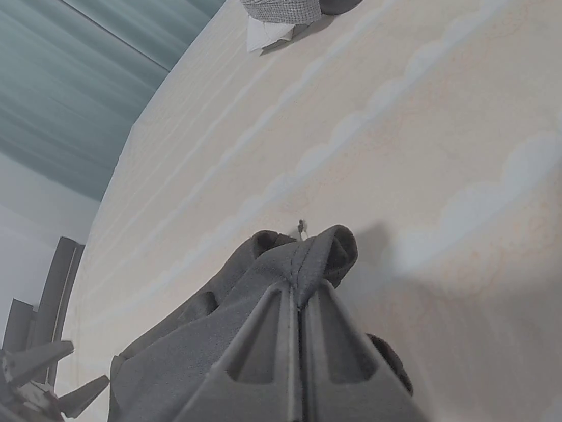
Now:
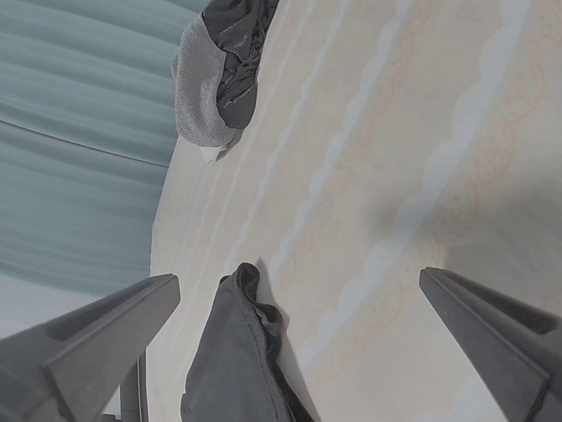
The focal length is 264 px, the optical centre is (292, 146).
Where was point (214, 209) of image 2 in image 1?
[240, 116]
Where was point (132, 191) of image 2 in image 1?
[123, 83]
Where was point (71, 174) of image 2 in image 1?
[66, 44]
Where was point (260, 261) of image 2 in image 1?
[359, 228]
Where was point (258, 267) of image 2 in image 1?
[349, 238]
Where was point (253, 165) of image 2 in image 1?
[361, 59]
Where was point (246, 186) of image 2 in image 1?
[336, 89]
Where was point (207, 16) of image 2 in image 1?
out of view
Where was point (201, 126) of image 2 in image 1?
out of view
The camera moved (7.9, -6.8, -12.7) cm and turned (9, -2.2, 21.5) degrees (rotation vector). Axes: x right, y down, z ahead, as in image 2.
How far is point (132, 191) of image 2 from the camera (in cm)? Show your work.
In image 1: (123, 83)
Lens distortion: too large to triangulate
Estimated depth ≈ 166.9 cm
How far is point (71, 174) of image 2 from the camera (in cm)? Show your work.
In image 1: (66, 44)
Lens distortion: too large to triangulate
Estimated depth ≈ 144.6 cm
